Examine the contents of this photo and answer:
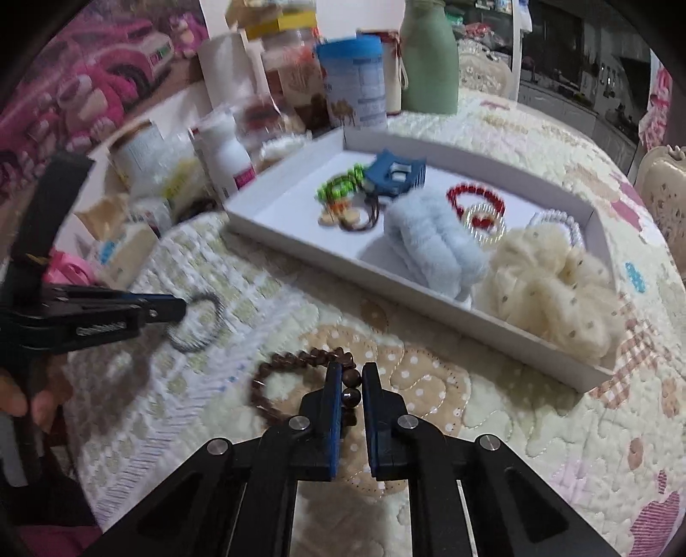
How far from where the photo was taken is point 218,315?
0.192 meters

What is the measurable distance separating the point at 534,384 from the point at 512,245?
95mm

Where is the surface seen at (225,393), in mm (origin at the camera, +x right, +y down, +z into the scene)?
(-79, 59, 156)

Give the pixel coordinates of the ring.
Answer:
(206, 326)

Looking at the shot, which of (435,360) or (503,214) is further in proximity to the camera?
(503,214)

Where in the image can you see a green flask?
(429, 60)

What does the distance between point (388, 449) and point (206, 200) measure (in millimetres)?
351

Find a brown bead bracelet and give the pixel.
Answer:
[279,364]

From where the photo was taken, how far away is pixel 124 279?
22.5 cm

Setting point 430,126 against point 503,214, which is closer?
point 503,214

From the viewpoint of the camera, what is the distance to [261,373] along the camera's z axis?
0.525 feet

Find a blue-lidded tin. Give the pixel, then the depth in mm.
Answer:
(354, 86), 291 mm

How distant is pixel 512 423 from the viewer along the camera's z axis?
12.1 centimetres

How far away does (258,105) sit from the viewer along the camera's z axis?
1.022 feet

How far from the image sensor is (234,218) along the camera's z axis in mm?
219

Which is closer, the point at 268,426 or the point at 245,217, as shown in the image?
the point at 268,426

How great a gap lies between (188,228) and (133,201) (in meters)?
0.128

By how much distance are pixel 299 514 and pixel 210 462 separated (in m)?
0.088

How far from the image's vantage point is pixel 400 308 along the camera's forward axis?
0.175 metres

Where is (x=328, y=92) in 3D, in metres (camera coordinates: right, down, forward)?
(-0.026, -0.330, 0.314)

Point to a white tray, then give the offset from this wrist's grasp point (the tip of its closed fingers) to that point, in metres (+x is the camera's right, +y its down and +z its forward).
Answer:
(343, 266), offset (-0.002, -0.062, 0.045)

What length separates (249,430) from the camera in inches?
5.54
